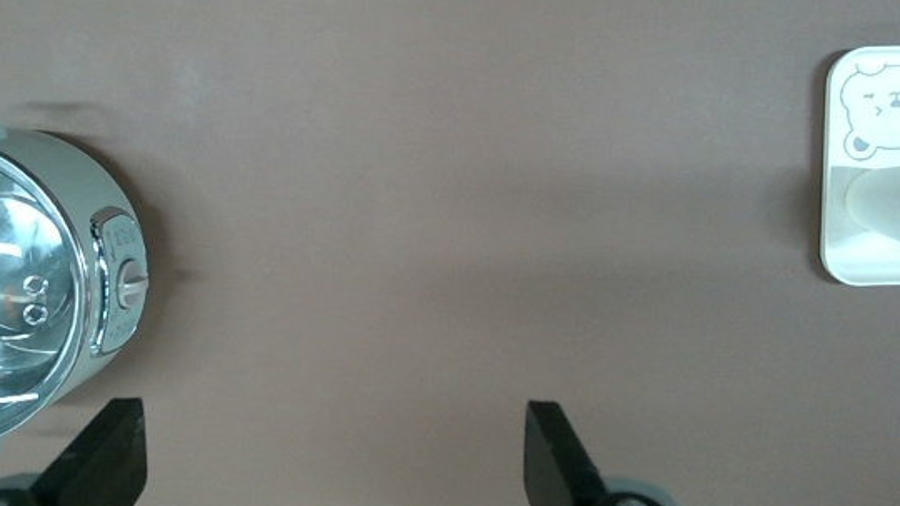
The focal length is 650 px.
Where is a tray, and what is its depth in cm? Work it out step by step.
Position in the image: (869, 262)
Edge pixels: (861, 47), (861, 285)
Span in the image = 285 − 47 = 238 px
Physical span ≈ 22.0 cm
Distance = focal length × physical span ÷ span in the image = 650 × 22.0 ÷ 238 = 60.1 cm
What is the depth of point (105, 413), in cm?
14.1
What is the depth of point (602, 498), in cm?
11.1
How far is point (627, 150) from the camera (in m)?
0.602
